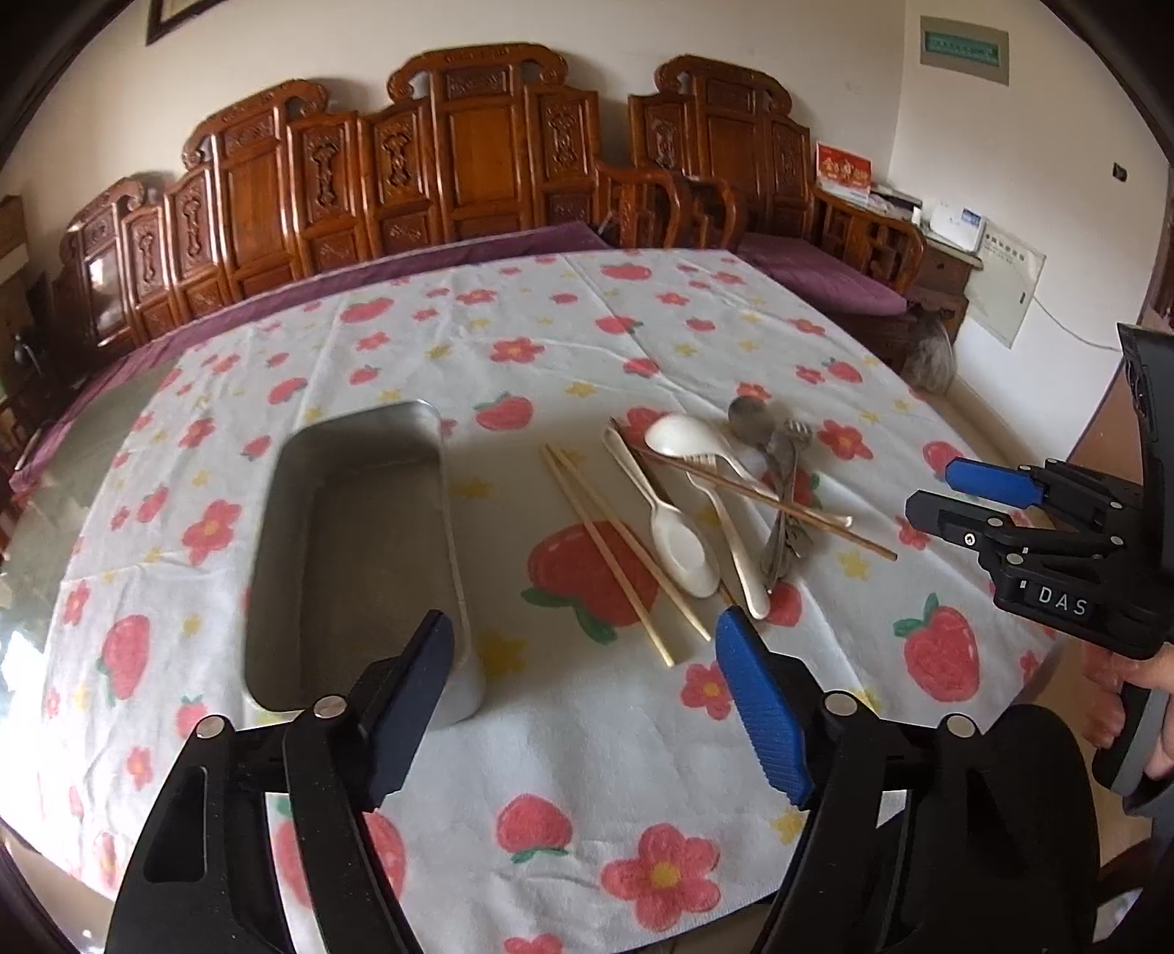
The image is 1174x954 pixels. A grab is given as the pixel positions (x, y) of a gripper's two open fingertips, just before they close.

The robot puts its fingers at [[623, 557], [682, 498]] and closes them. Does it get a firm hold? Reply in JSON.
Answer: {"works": true}

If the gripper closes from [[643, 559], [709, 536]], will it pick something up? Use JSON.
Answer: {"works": true}

